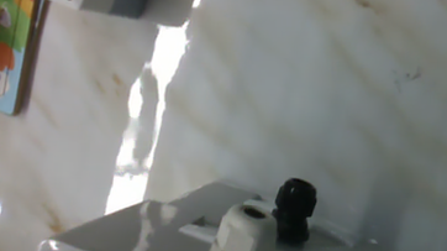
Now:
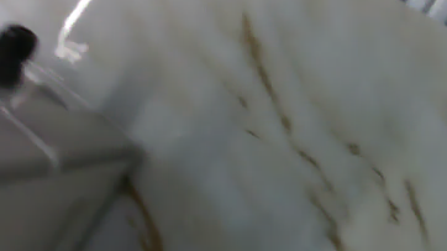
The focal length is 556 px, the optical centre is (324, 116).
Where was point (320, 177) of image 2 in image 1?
out of view
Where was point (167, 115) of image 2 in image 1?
[428, 225]
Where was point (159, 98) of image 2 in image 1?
[415, 209]
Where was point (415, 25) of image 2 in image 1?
out of view
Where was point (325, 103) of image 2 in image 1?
out of view
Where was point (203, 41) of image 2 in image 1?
out of view
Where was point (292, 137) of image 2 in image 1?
out of view
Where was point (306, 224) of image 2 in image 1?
out of view
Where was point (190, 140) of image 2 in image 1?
out of view
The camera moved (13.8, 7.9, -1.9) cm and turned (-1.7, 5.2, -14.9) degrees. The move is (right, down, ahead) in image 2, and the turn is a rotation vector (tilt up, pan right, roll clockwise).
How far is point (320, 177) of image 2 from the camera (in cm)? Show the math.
Same point in image 1: out of view, so can't triangulate
Depth by eye: about 40.7 cm
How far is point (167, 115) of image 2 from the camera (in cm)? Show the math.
Same point in image 1: (428, 225)
Lens distortion: small
Without the rotation = (428, 225) rotated by (1.7, -5.2, 14.9) degrees = (348, 223)
Parallax in x = 348 - 167 = 181 px
Pixels from centre = 348 - 324 = 24 px
Depth = (focal length * move right - pixels from centre * move ahead) / parallax = (556 * 13.8 - 24 * (-1.9)) / 181 = (7672.8 - (-45.6)) / 181 = 7718.4 / 181 = 42.6 cm
